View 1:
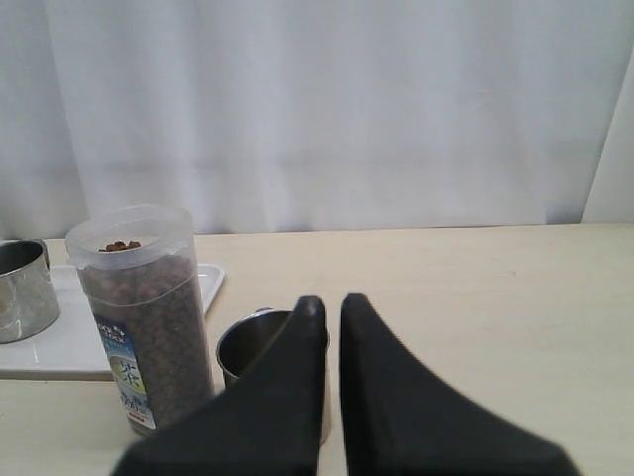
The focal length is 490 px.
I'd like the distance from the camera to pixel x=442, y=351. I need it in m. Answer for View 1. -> 0.463
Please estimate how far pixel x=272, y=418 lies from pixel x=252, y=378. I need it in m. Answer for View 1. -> 0.015
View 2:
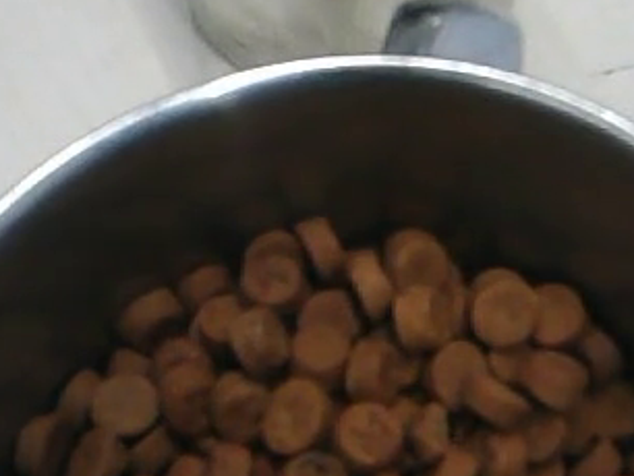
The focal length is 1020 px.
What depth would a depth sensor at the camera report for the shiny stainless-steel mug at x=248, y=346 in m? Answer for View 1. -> 0.394
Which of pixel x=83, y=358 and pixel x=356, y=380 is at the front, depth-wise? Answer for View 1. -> pixel x=356, y=380
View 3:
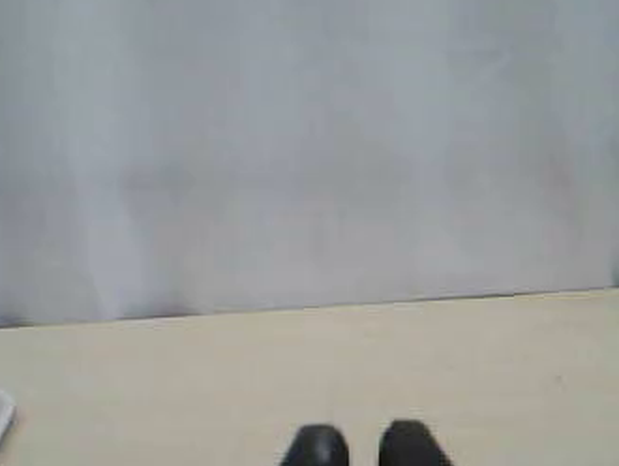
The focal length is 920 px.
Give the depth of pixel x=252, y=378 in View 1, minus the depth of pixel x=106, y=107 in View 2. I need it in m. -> -0.157
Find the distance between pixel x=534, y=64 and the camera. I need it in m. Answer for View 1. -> 0.609
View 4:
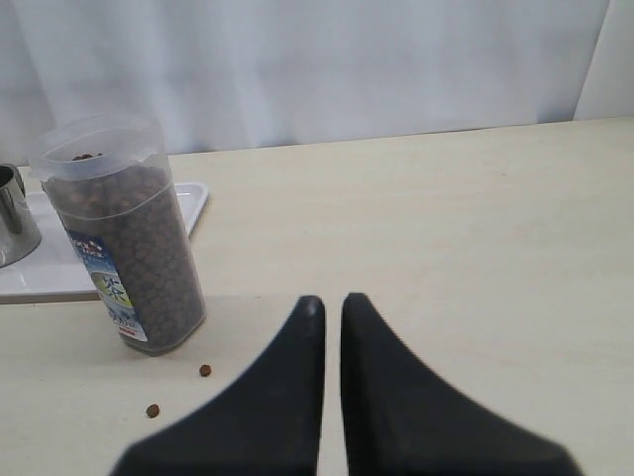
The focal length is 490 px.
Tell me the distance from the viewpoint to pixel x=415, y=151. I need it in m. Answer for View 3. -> 0.686
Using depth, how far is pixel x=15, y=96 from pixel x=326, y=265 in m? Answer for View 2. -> 0.156
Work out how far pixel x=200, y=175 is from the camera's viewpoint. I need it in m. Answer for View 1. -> 0.711
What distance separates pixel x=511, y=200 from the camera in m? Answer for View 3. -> 0.705
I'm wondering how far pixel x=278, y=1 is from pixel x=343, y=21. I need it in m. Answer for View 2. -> 0.014
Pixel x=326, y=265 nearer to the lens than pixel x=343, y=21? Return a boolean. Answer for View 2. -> True
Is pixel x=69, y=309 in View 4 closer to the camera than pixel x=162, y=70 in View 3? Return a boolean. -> True
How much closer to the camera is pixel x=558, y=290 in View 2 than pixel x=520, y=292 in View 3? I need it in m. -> 0.633
